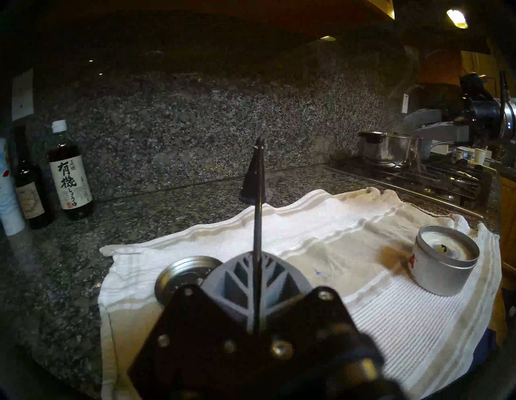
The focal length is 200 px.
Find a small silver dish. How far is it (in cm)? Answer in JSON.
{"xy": [190, 270], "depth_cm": 22.8}
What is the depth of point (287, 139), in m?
0.661
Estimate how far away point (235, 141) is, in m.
0.570
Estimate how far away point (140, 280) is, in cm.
20.8
